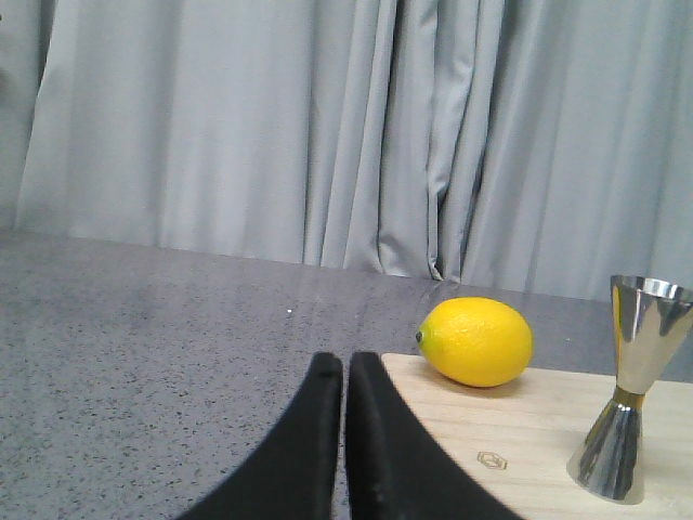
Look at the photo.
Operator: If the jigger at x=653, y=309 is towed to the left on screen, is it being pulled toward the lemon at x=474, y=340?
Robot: Yes.
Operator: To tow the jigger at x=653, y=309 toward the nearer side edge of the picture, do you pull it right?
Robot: Yes.
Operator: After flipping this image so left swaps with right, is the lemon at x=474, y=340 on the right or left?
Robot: Left.
